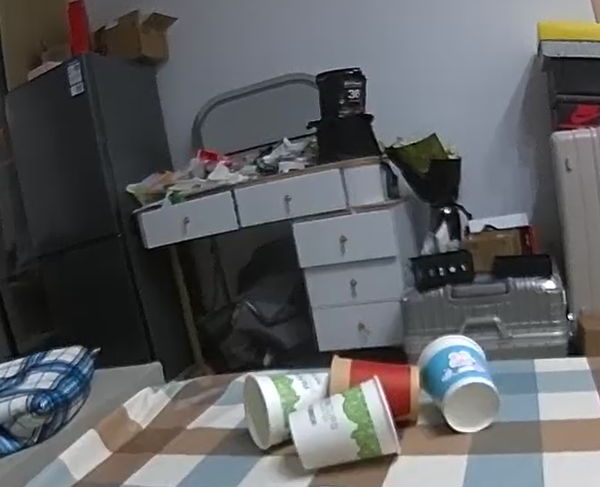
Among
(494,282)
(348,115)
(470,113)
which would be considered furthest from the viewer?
(470,113)

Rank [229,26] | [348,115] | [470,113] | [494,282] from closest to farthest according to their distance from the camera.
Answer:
[494,282] < [348,115] < [470,113] < [229,26]

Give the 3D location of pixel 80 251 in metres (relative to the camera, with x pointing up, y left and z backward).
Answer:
(0.004, 0.887, -2.184)

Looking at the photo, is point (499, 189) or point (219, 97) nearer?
point (499, 189)

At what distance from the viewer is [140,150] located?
2309mm

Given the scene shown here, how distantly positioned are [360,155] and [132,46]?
3.945ft

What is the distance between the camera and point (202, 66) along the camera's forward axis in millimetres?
2422

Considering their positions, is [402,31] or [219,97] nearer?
[402,31]

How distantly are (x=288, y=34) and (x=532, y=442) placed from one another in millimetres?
2136

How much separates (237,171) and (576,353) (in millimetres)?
1319

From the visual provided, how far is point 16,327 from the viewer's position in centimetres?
249.3

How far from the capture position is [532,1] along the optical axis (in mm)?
1905

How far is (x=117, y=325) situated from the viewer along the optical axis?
2.174 metres

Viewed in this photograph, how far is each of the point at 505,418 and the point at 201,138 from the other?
2.126 m

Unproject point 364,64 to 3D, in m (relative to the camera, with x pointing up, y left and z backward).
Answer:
(0.731, -0.245, -2.181)

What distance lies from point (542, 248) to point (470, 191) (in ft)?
1.152

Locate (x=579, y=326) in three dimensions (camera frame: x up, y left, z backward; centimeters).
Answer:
(-20.9, -82.8, -151.7)

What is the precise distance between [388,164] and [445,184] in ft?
0.672

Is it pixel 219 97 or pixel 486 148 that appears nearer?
pixel 486 148

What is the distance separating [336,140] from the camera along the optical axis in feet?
6.175

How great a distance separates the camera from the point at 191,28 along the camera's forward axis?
7.905 ft

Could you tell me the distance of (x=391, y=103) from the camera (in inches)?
85.72

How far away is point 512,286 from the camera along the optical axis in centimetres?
144.4
